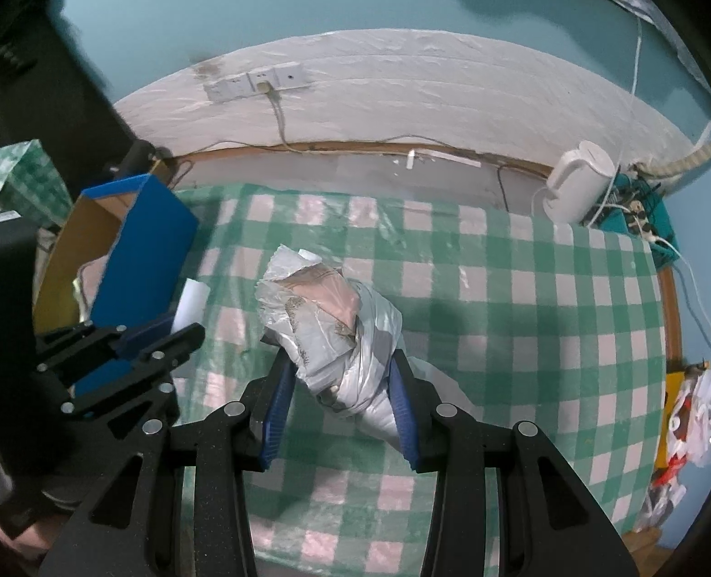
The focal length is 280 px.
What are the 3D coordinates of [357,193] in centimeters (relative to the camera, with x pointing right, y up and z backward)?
(0.8, 27.7, -78.4)

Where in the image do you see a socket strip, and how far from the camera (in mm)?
[254, 82], 617 mm

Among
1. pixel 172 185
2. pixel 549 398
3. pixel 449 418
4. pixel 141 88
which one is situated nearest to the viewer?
pixel 449 418

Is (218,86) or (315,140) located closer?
(218,86)

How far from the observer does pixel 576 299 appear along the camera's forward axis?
0.809ft

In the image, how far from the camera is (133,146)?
75.8 centimetres

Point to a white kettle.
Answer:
(580, 183)

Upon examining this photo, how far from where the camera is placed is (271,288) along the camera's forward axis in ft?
0.341

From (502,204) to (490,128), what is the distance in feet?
0.754

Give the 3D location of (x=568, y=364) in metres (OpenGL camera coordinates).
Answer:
(0.229, -0.081, -0.229)

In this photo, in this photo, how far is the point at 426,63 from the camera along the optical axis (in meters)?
0.507

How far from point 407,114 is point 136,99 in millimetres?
979

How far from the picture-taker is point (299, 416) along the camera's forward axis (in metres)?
0.242

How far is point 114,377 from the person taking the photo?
208 mm

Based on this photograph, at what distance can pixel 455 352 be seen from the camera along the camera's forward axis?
25.4 centimetres

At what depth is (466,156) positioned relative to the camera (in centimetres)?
76.7

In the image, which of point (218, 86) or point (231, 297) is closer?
point (231, 297)

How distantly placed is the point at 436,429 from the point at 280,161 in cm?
96.9

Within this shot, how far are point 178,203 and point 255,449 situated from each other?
0.332 m
